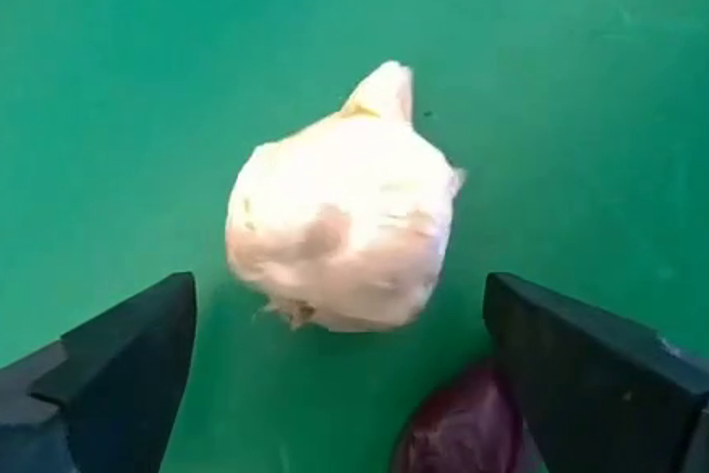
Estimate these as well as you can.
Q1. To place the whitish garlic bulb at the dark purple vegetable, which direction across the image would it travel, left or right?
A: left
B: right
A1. B

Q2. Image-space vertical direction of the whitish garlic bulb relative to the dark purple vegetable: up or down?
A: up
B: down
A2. A

